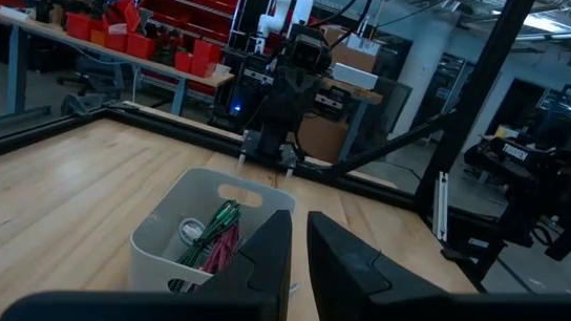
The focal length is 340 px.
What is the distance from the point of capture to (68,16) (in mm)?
2068

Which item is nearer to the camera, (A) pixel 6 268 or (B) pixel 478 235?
(A) pixel 6 268

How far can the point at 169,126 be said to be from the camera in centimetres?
75.2

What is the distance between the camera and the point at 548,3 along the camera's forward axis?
4106 mm

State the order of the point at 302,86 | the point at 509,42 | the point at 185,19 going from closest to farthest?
the point at 302,86
the point at 509,42
the point at 185,19

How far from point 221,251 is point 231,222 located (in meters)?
0.052

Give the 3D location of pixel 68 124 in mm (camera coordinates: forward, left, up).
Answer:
(606, 398, 66)

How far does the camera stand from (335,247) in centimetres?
8.0

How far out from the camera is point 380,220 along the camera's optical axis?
0.667 metres

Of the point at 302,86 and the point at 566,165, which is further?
the point at 566,165

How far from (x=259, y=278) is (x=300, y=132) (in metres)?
2.295

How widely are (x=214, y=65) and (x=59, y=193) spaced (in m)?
2.170

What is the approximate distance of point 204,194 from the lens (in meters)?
0.426

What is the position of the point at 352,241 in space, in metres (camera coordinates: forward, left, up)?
(0.081, -0.016, -0.019)

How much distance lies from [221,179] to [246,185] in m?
0.031

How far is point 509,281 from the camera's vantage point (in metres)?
2.676

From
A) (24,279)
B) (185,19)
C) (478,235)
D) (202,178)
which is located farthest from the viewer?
(185,19)

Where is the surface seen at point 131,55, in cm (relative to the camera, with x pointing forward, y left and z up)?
(206.4, 94.7, 64.8)

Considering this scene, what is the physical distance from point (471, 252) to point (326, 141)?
1.648 meters

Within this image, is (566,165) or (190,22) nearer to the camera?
(566,165)

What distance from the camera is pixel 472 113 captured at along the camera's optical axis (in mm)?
712

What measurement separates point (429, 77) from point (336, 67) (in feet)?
11.334

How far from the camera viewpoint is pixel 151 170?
0.556 meters
